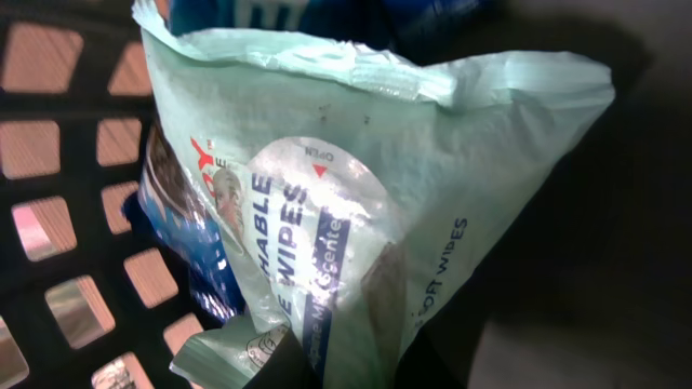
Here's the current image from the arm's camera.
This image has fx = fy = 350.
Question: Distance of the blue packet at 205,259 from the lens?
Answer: 11 cm

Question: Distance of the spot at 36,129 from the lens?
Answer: 9 cm

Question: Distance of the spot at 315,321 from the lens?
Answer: 7 cm

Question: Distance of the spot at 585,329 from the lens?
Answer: 9 cm

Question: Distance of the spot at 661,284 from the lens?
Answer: 8 cm

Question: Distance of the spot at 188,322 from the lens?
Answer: 13 cm

